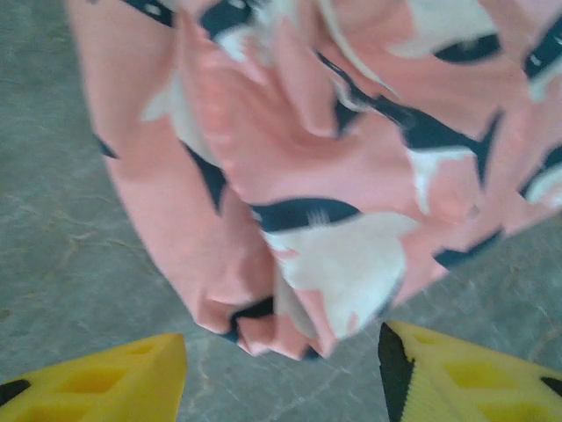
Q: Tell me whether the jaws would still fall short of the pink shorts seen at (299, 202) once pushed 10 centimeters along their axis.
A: no
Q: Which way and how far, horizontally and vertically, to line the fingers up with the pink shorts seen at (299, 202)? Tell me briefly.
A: Just 0.8 centimeters right and 0.5 centimeters up.
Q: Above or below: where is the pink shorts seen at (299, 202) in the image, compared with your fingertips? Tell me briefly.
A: In the image, the pink shorts seen at (299, 202) is above the fingertips.
